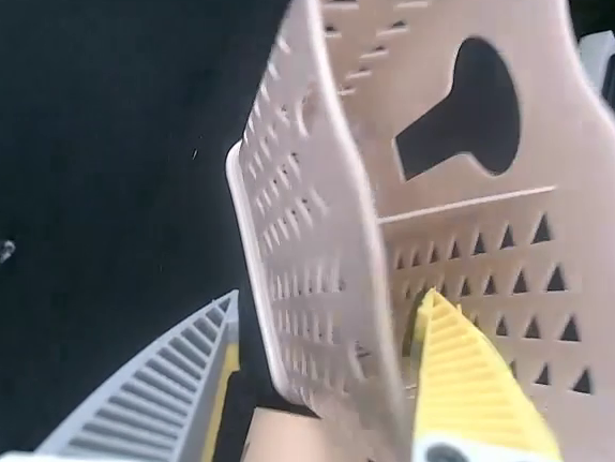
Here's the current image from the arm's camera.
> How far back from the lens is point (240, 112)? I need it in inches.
9.9 in
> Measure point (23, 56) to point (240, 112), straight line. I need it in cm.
10.5 cm
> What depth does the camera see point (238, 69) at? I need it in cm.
25.6 cm
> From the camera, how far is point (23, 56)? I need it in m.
0.229 m
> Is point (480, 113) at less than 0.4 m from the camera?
Yes
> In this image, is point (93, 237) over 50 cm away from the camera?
No
